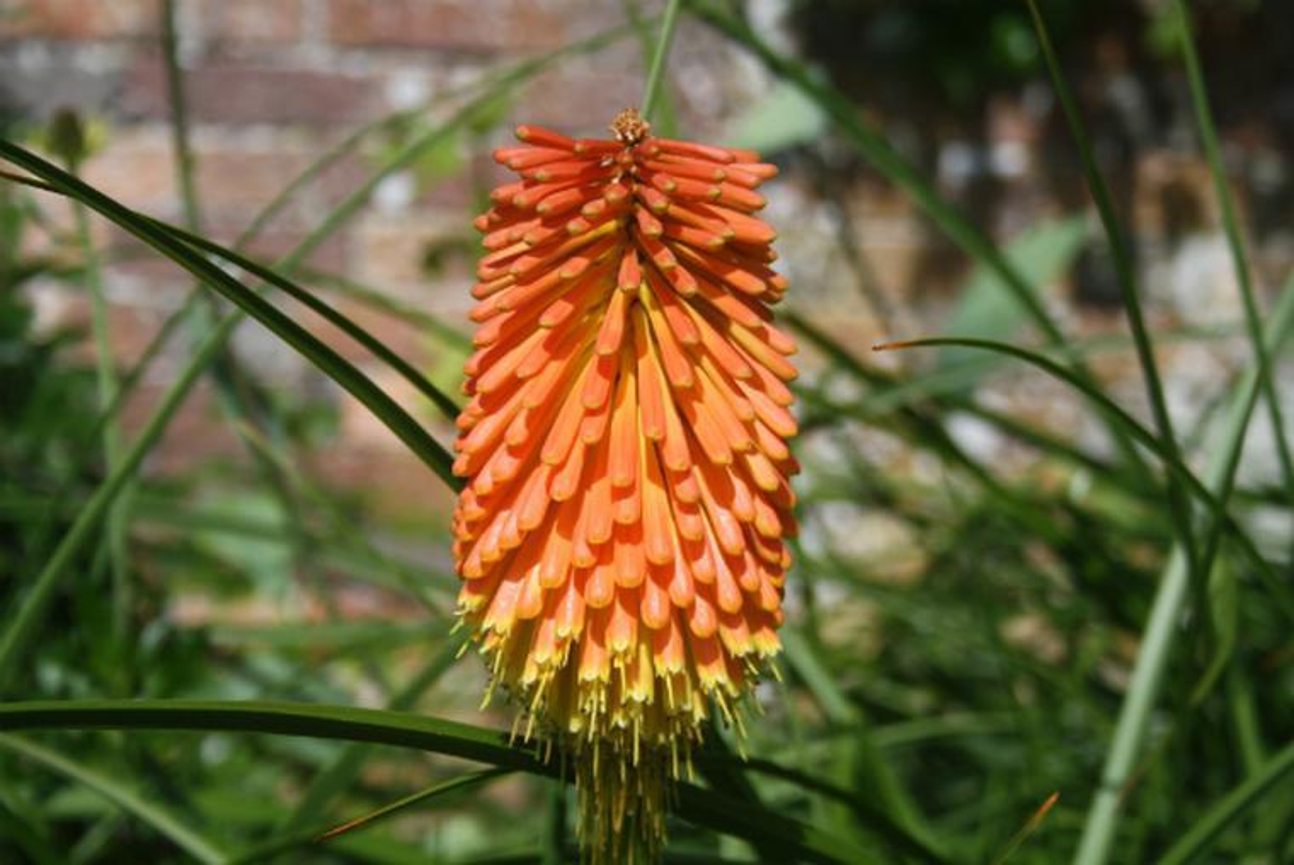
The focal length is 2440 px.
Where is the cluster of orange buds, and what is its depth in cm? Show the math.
Position in the image: (627, 457)
Opposite edges: (622, 860), (627, 114)
Size in pixels = √((627 − 622)² + (860 − 114)²) = 746 px
True size ≈ 14.5 cm
Distance from the camera = focal length × true size ÷ size in pixels = 2440 × 14.5 ÷ 746 = 47.4 cm
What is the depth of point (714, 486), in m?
0.475
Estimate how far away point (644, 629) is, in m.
0.467
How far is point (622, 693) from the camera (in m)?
0.465
